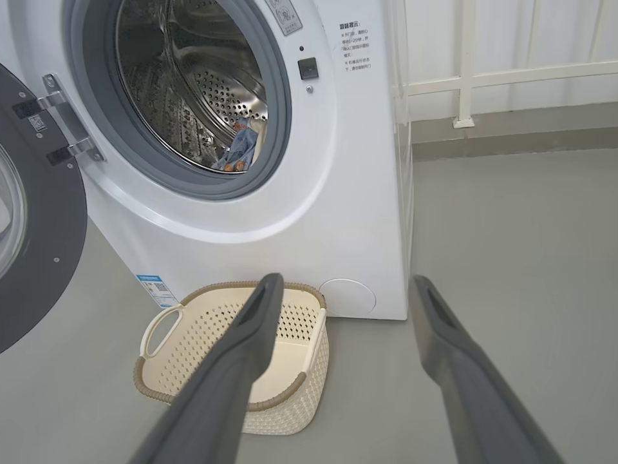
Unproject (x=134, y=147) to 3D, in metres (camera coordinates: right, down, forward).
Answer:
(-0.270, -0.131, 0.512)

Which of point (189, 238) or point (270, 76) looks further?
point (189, 238)

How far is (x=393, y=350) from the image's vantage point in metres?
0.531

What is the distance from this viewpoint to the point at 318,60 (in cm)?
35.6

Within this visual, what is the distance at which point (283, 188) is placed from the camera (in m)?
0.478

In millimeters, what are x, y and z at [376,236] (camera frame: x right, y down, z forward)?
(99, 8, 461)

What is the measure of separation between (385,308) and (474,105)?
921 mm

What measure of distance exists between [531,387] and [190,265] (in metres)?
0.595

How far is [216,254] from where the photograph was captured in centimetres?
57.9

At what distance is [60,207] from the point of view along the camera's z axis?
48.5 cm

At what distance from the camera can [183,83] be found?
2.372 feet

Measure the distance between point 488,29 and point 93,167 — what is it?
3.532 ft

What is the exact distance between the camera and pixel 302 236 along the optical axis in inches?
19.67

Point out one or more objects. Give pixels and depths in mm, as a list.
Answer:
- white railing (568,70): 862 mm

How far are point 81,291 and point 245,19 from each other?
913 mm

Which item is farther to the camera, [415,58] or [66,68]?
[415,58]

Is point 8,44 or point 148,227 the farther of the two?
point 148,227

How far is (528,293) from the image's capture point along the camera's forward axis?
54.7 centimetres
